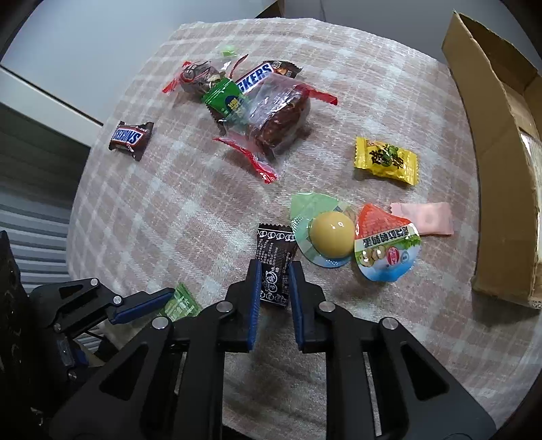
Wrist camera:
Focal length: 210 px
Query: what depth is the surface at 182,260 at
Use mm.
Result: Around 147 mm.
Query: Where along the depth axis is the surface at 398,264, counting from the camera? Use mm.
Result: I'd say 97 mm.
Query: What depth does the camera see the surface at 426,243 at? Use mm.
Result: About 109 mm from the camera.
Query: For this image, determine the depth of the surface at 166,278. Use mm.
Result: 148 mm.
